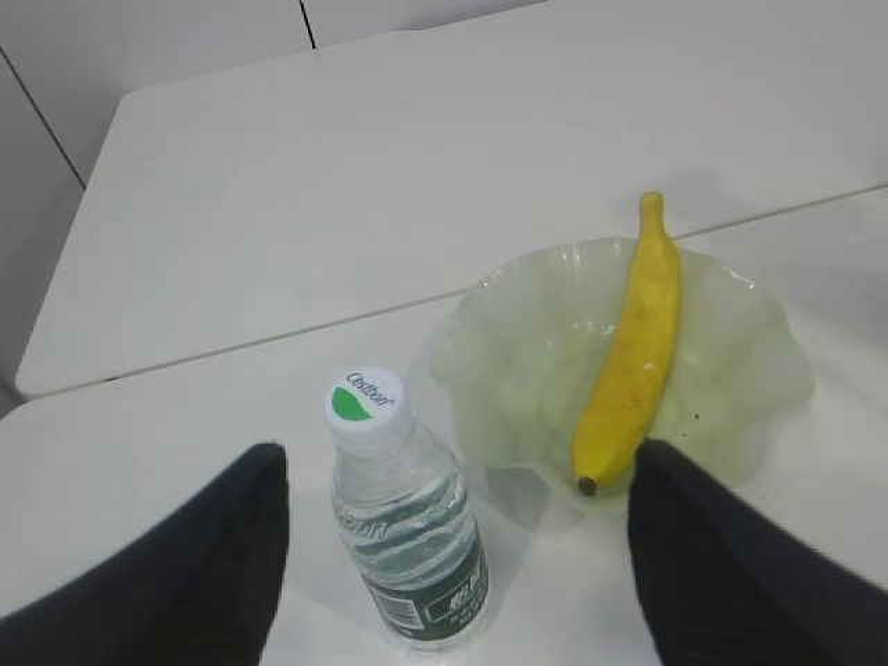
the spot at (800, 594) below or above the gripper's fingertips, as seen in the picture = below
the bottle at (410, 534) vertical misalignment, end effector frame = down: 112 mm
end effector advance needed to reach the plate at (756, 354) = 280 mm
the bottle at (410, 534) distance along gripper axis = 125 mm
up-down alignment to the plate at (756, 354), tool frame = down: 102 mm
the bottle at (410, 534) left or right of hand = left
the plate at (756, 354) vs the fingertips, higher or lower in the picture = higher
